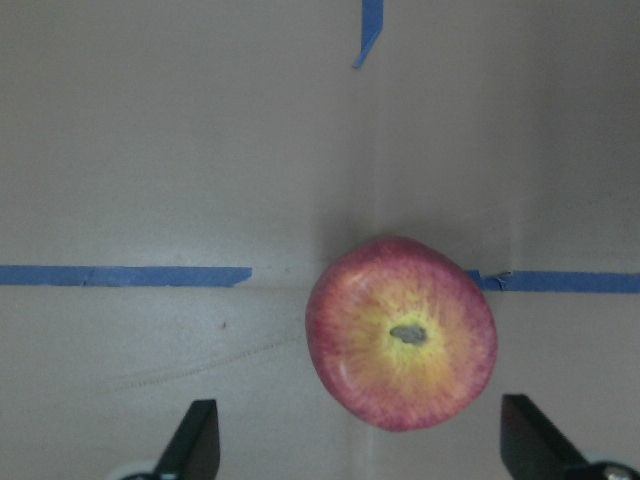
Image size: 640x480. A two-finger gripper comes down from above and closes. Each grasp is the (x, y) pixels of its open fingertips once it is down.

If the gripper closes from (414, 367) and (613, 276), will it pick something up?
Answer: No

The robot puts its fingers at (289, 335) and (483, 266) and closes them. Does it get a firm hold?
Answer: Yes

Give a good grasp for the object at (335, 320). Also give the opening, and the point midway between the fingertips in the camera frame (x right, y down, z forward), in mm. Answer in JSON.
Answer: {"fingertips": [[294, 362], [492, 278]], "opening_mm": 90, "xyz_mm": [29, 34, 196]}

